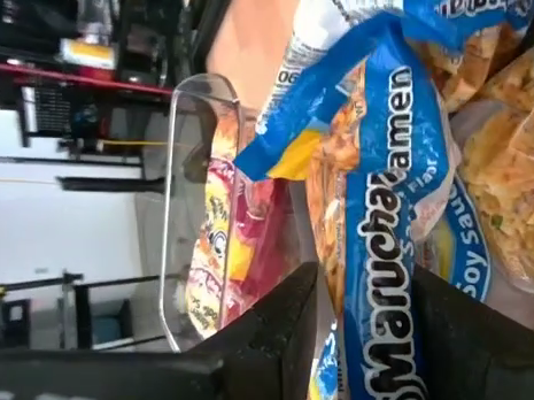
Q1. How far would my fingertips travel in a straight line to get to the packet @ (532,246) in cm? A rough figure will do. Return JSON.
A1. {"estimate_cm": 8}

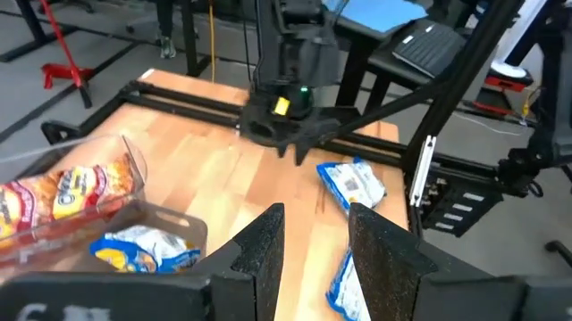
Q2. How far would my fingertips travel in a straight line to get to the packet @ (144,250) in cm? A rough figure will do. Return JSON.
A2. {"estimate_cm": 34}

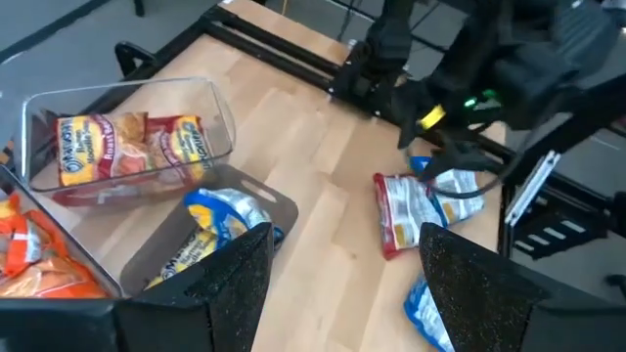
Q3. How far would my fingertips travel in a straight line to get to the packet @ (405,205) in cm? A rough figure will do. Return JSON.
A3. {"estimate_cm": 45}

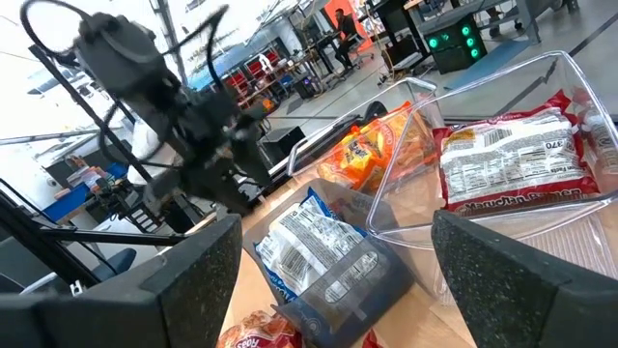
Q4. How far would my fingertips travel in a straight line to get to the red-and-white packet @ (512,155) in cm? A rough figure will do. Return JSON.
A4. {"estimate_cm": 26}

